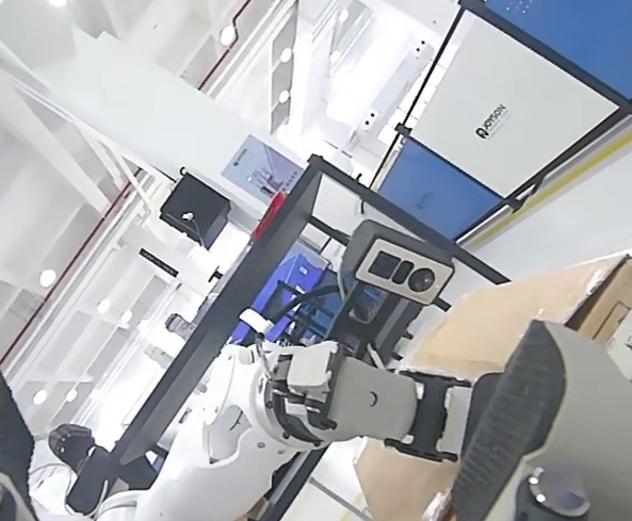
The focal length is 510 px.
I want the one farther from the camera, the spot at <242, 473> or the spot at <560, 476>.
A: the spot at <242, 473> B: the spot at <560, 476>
A

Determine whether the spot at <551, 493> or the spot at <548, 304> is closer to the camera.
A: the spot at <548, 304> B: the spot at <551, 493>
B

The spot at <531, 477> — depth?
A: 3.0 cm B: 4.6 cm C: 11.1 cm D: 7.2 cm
D

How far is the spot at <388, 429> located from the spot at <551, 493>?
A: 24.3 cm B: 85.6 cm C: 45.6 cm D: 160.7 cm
A

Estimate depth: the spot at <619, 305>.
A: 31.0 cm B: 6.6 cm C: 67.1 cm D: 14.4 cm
A

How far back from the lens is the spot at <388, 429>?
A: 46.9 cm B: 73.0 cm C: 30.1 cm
C

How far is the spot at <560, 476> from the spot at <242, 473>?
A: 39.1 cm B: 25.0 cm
A

